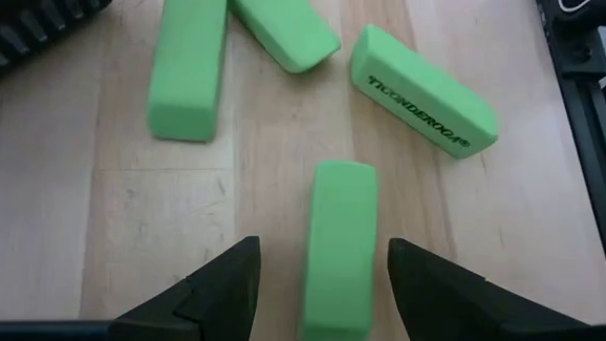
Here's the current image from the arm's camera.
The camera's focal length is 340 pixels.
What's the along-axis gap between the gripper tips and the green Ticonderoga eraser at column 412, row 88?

23 millimetres

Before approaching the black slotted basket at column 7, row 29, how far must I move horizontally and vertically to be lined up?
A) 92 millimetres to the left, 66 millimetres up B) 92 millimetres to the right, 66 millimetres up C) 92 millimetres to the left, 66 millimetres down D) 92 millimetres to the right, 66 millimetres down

A) 92 millimetres to the left, 66 millimetres up

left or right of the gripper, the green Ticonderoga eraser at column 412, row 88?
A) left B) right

B) right

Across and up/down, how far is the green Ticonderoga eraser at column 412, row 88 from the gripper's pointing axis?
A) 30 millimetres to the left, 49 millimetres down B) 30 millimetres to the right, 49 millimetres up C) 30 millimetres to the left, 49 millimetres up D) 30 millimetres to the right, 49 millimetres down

B) 30 millimetres to the right, 49 millimetres up

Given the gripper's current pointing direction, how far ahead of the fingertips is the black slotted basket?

10 millimetres

